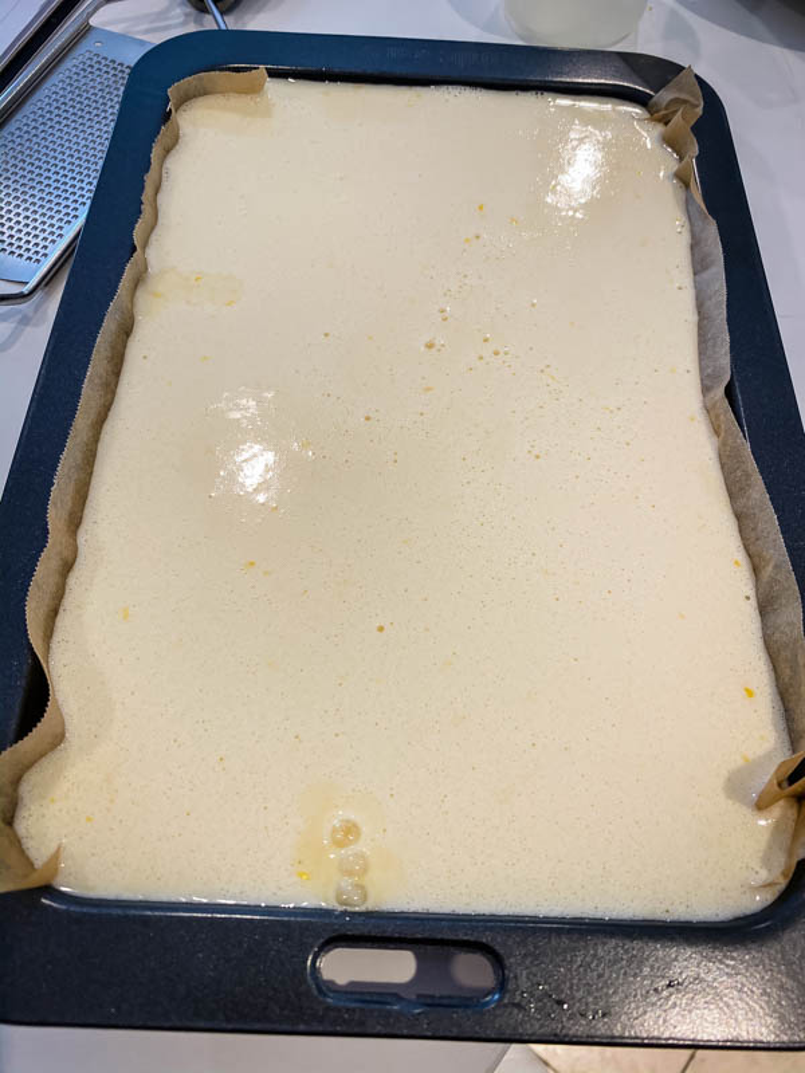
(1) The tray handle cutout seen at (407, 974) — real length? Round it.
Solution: Approximately 7 centimetres.
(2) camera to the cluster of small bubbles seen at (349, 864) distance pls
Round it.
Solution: Roughly 47 centimetres.
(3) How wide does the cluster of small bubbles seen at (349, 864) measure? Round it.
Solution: Somewhere near 1 centimetre.
